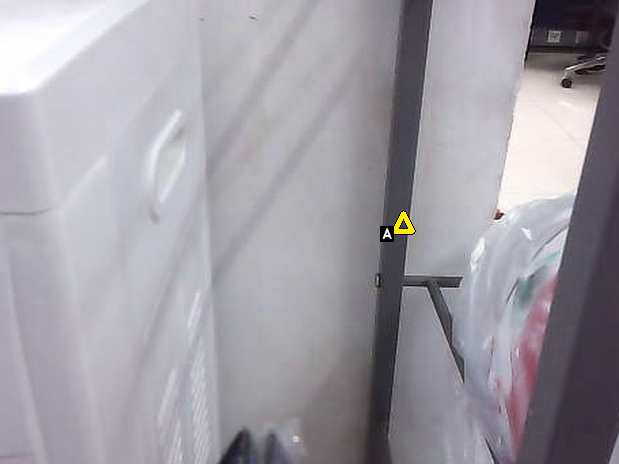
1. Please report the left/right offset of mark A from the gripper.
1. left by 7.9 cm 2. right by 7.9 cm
2.
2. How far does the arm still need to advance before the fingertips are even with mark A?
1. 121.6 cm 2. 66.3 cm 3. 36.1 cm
3.
